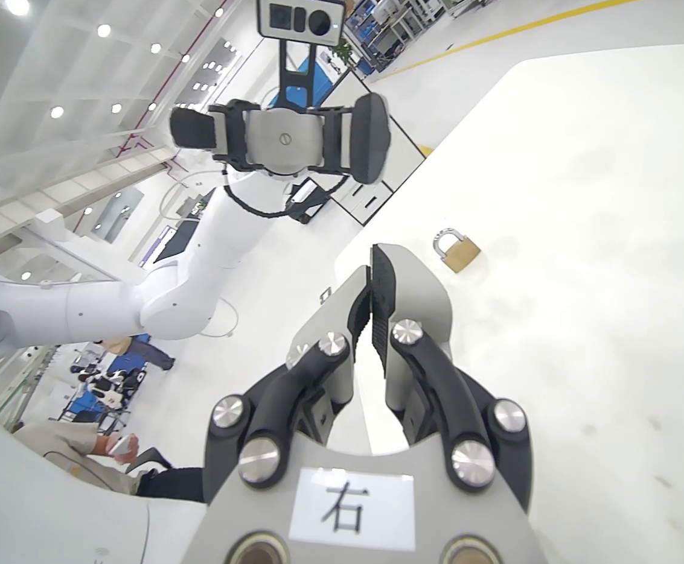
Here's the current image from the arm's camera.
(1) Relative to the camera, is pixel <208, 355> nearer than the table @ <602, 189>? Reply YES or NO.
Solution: NO
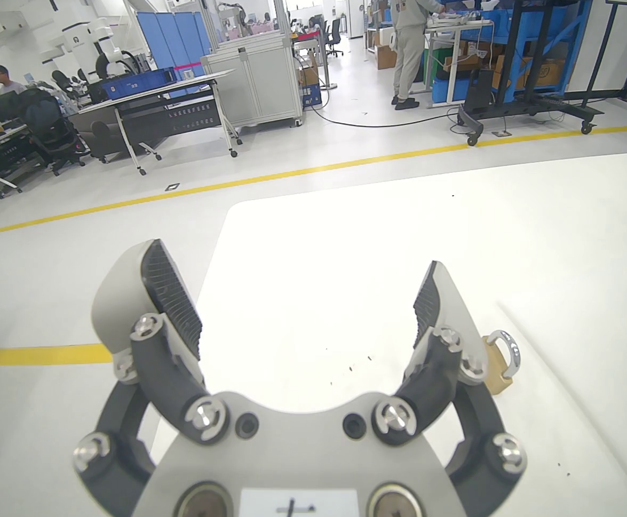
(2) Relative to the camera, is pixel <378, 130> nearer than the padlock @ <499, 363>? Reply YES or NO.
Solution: NO
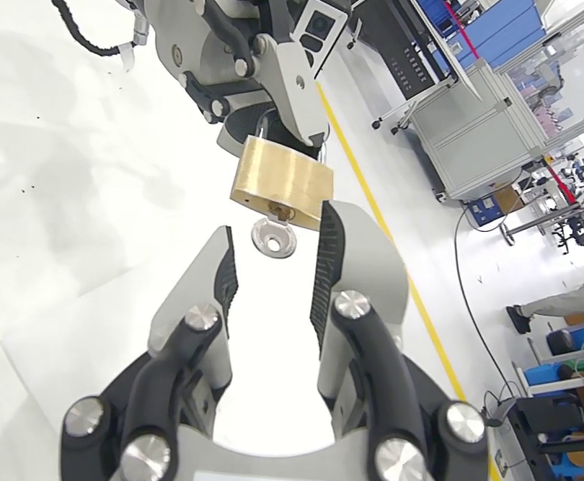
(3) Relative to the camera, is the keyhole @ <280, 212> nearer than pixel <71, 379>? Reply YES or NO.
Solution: YES
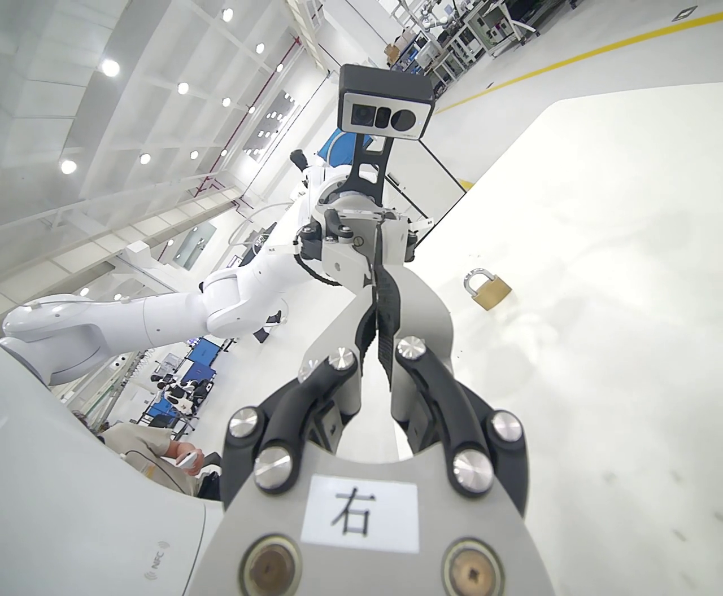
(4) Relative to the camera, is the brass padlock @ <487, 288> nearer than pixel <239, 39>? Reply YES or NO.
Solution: YES
